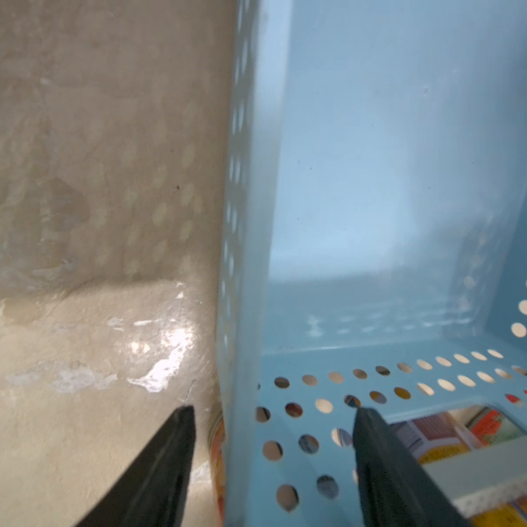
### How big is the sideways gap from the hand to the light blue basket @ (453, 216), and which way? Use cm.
Right: 10.3 centimeters.

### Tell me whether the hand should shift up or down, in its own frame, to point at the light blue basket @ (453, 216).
Up.

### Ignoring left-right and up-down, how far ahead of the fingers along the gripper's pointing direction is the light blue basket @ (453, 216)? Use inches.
4.1 inches.

